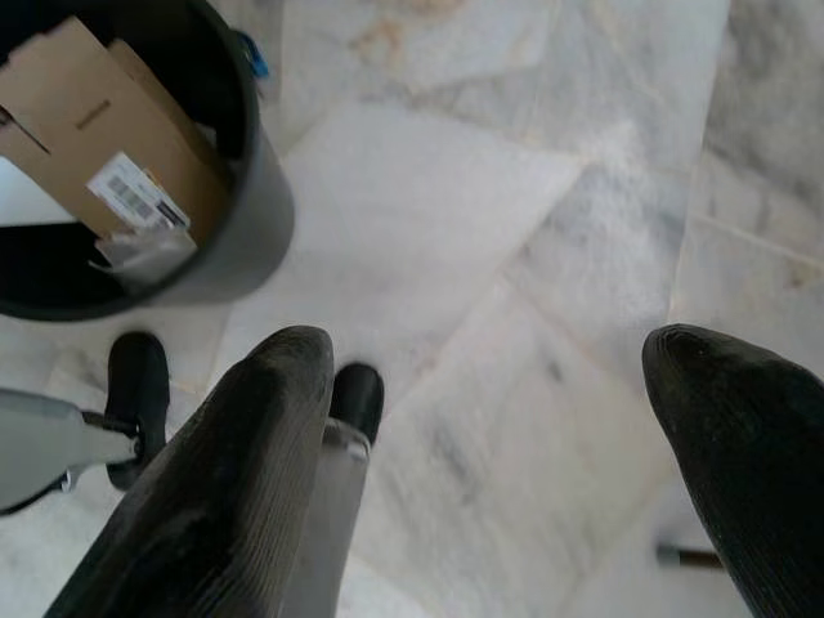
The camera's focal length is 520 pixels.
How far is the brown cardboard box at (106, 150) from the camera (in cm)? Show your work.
True size ≈ 15.1 cm
Edges: (62, 204), (160, 85)
Size in the image = √((160 - 62)² + (204 - 85)²) = 154 px
Distance from the camera = focal length · true size / size in the image = 520 · 15.1 / 154 = 51.0 cm
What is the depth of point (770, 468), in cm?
6.4
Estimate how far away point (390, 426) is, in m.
0.667
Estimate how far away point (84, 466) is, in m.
0.500
